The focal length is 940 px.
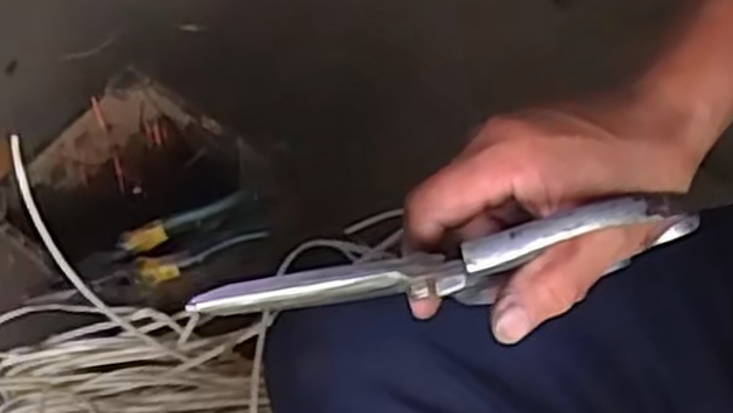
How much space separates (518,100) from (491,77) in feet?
0.155

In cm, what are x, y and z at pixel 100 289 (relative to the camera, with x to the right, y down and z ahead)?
(-20.9, 6.6, 77.2)

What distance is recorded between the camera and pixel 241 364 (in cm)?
78.2

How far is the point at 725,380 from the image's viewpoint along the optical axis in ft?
1.565

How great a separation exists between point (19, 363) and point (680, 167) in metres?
0.624

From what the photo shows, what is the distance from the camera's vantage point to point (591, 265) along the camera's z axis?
34.9 centimetres

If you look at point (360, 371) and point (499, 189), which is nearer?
point (499, 189)

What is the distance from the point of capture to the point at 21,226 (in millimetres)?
836

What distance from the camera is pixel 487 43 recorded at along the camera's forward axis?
1.116m

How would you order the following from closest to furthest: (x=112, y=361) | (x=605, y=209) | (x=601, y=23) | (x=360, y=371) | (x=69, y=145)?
(x=605, y=209) < (x=360, y=371) < (x=112, y=361) < (x=69, y=145) < (x=601, y=23)

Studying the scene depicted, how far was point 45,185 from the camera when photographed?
88.9 cm

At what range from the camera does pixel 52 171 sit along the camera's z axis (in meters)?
0.893

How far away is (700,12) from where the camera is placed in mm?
382

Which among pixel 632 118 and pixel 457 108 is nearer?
pixel 632 118

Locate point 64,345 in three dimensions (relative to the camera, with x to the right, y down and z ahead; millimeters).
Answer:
(-245, 114, 797)

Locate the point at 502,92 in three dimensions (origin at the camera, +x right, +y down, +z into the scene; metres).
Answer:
(0.166, -0.139, 1.146)

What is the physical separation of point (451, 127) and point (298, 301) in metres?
0.910

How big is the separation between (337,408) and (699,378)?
0.191 m

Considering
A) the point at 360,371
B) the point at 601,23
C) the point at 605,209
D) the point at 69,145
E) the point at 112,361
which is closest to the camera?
the point at 605,209

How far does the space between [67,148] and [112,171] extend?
0.046 m

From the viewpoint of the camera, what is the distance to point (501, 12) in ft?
3.630

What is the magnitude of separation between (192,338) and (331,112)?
50.3 cm

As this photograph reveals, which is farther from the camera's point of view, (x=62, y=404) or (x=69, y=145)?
(x=69, y=145)
